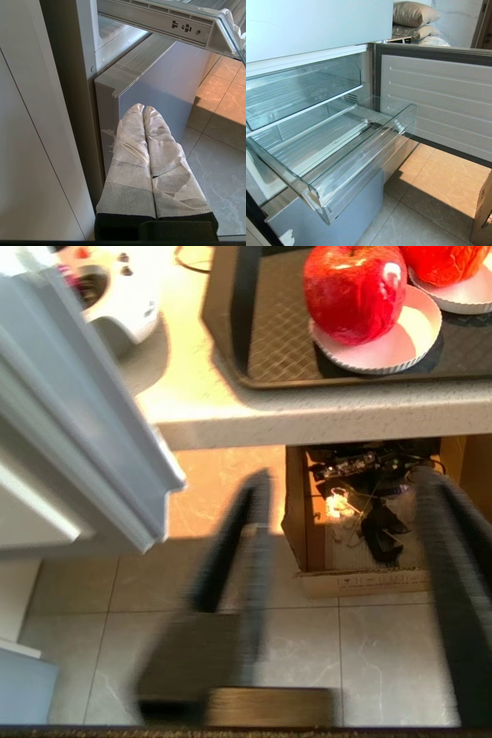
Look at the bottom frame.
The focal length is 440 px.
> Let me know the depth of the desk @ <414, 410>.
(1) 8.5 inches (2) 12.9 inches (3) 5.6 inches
(2)
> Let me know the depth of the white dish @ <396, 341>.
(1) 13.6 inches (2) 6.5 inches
(1)
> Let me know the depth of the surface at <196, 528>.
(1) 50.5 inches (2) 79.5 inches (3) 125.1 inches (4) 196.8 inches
(1)
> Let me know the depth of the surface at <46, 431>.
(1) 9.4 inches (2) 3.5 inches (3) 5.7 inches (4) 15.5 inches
(1)
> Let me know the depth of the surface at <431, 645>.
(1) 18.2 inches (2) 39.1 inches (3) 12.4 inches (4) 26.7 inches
(2)
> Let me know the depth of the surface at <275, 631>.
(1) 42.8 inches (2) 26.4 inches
(1)
